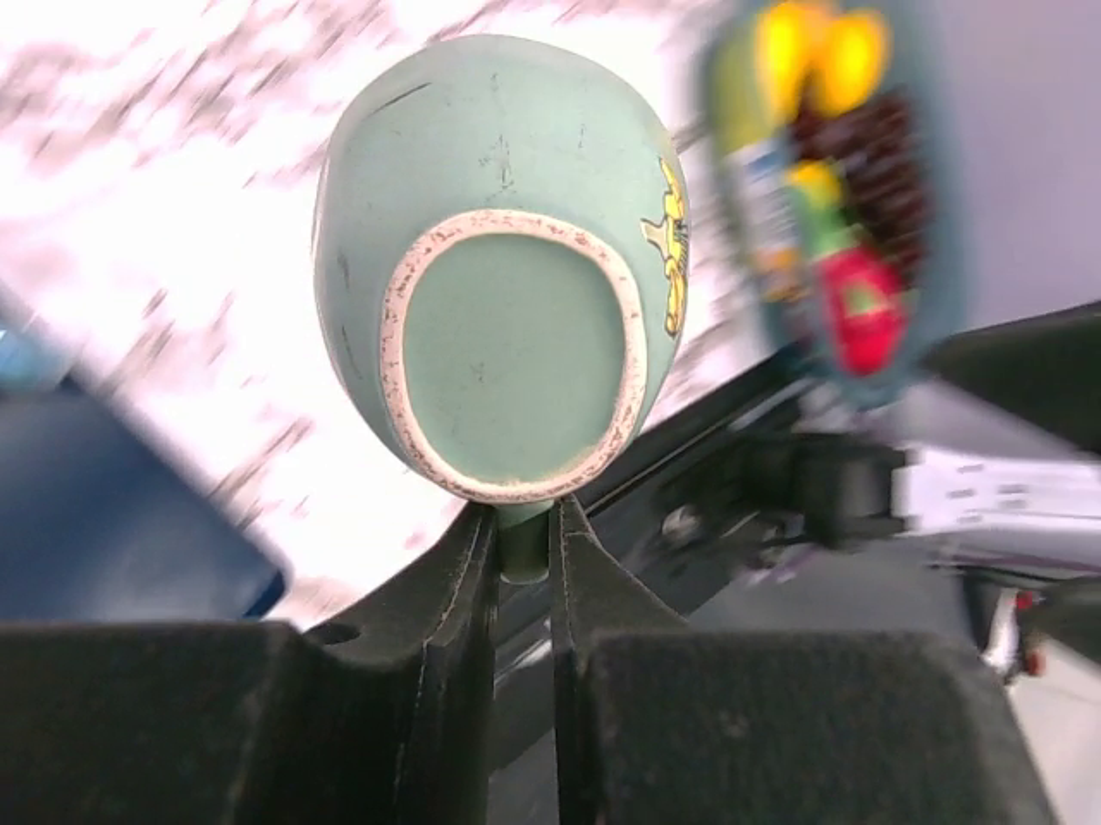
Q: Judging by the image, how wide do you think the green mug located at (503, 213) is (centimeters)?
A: 5.9
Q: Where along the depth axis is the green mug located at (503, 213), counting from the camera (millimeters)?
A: 92
